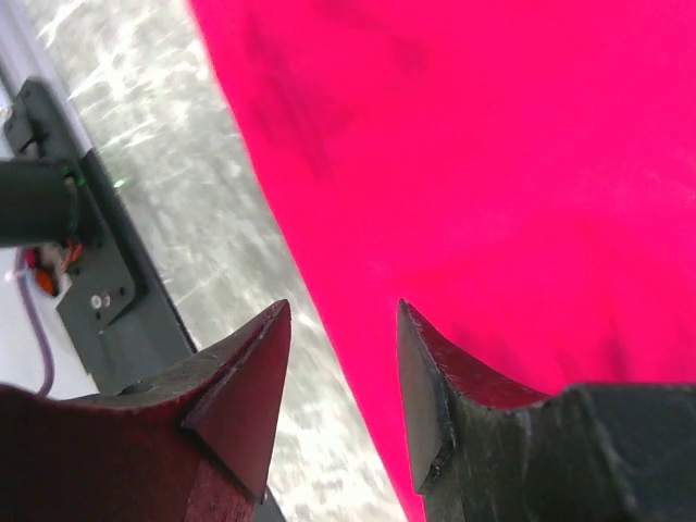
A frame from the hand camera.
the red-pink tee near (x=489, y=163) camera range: 0.177 metres
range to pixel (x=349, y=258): 0.216 metres
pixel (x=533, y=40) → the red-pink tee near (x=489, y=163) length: 0.049 metres
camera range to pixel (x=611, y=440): 0.031 metres
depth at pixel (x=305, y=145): 0.221 metres
